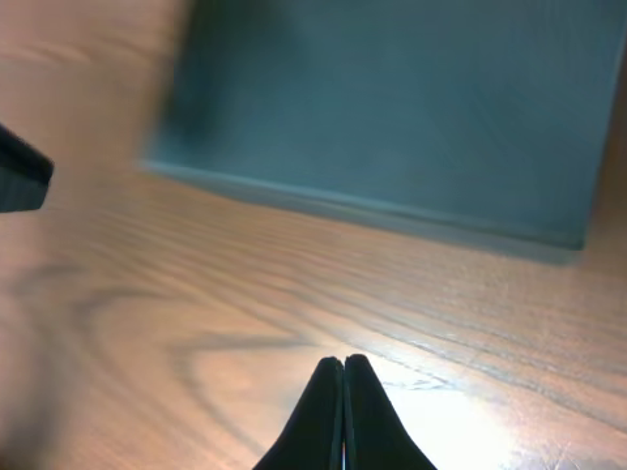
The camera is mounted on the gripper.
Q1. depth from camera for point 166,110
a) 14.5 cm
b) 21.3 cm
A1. b) 21.3 cm

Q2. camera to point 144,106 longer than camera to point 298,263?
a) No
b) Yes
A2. b) Yes

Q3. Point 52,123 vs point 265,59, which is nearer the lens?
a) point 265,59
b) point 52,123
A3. a) point 265,59

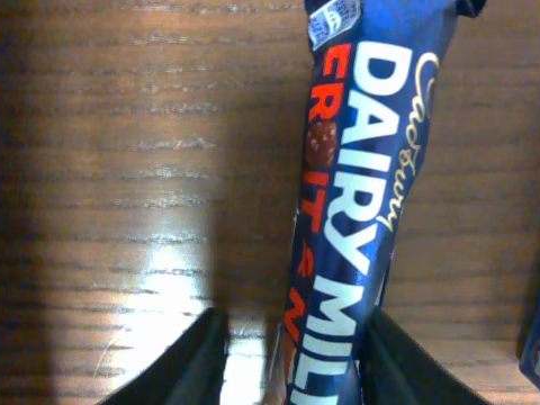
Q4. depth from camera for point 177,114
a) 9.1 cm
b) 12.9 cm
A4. a) 9.1 cm

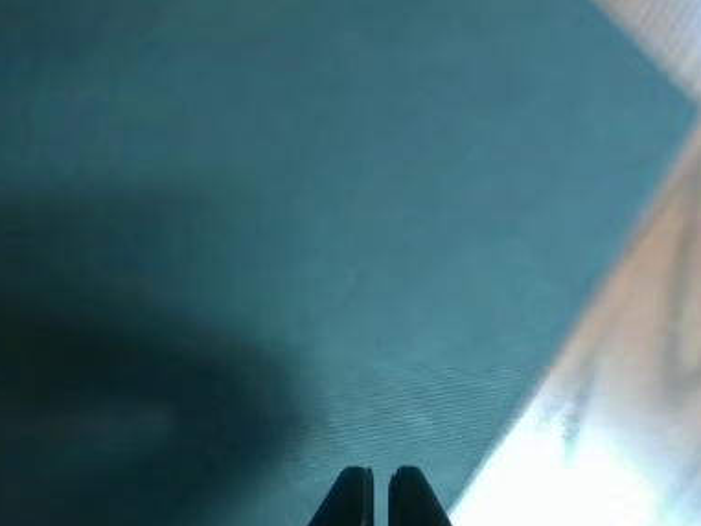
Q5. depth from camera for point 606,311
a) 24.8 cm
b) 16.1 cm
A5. a) 24.8 cm

